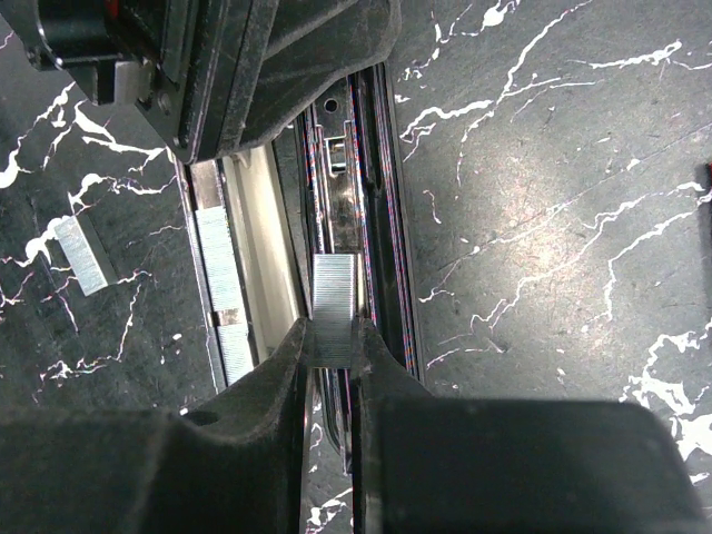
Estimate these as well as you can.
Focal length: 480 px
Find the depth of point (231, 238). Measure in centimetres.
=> About 16.3 centimetres from the camera.
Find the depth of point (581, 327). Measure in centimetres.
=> About 17.1 centimetres from the camera.
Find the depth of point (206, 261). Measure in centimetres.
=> About 16.5 centimetres from the camera.
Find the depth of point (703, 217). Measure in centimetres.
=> About 15.9 centimetres from the camera.
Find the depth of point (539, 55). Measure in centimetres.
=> About 16.3 centimetres from the camera.
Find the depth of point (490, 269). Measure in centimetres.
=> About 17.5 centimetres from the camera.
